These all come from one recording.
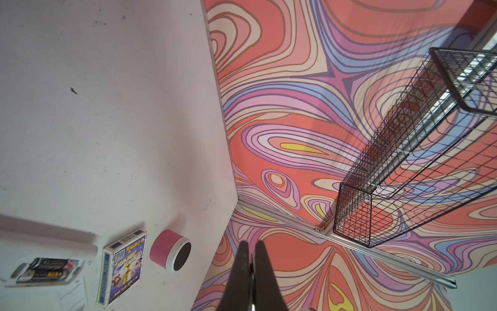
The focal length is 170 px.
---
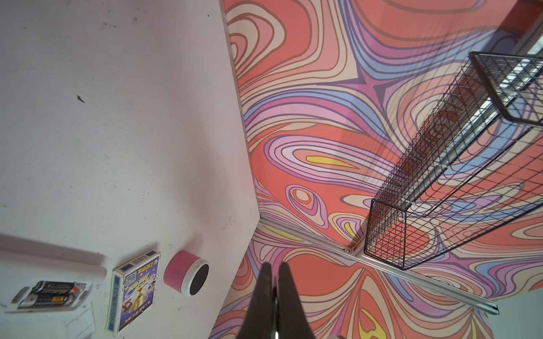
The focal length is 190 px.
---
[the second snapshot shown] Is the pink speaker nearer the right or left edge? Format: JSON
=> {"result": "left"}
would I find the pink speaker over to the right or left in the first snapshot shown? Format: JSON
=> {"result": "left"}
